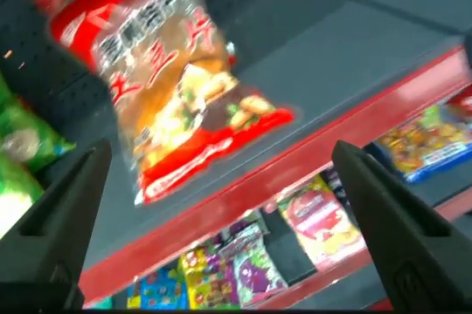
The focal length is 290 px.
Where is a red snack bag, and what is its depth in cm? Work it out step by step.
Pixel: (314, 214)
Opposite edges: (297, 237), (344, 208)
Size in pixels = √((344 − 297)² + (237 − 208)²) = 55 px
Actual size ≈ 11.3 cm
Distance = focal length × actual size / size in pixels = 290 × 11.3 / 55 = 59.6 cm
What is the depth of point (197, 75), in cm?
27.5
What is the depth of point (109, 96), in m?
0.475
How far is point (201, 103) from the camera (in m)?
0.275
